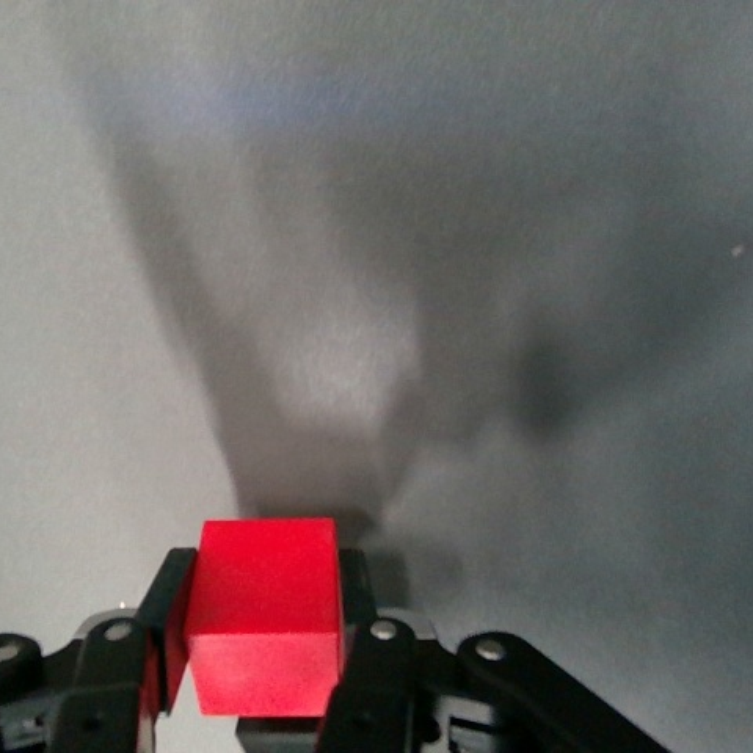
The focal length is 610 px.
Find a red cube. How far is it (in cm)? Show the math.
Position in the image: (264, 612)
Edge pixels: (263, 520), (263, 717)
Size in pixels = 717 - 520 = 197 px
Real size: about 4.5 cm
Distance = focal length * real size / size in pixels = 610 * 4.5 / 197 = 13.9 cm
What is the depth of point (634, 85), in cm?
10.8
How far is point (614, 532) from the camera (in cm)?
15.8
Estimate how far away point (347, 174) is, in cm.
12.6
